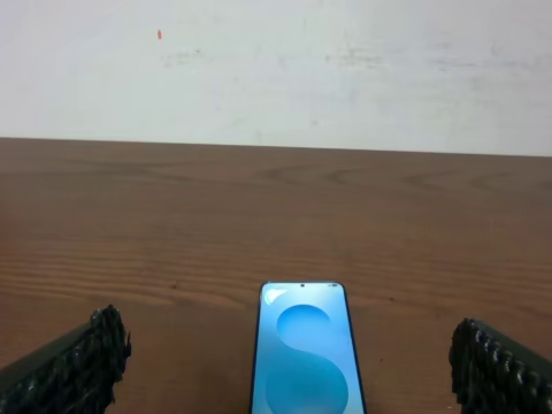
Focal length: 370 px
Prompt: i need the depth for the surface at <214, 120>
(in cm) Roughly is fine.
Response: The scene depth at the surface at <214, 120> is 61 cm.

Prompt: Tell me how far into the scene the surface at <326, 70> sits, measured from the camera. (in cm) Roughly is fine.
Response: From the viewpoint of this photo, the surface at <326, 70> is 56 cm away.

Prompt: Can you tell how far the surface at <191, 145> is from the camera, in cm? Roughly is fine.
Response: The estimated depth of the surface at <191, 145> from the camera is 63 cm.

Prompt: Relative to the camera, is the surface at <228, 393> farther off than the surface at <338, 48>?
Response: Nope.

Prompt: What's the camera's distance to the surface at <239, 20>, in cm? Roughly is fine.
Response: Seen from the camera, the surface at <239, 20> lies at a depth of 54 cm.

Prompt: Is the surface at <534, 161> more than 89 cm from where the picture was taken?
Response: Nope.

